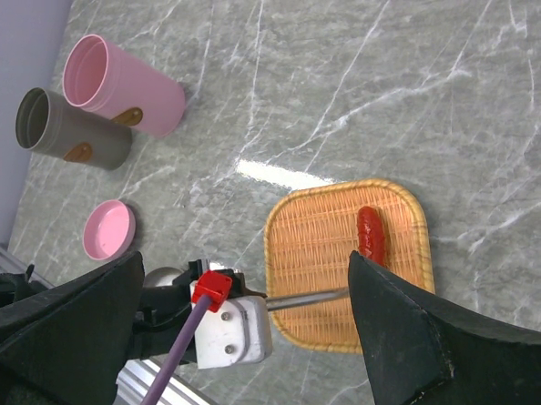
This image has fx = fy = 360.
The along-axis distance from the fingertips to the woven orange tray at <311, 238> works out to 19.3 centimeters.
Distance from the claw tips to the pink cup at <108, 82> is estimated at 44.1 centimeters.
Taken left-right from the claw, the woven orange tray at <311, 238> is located 7.4 centimeters right.
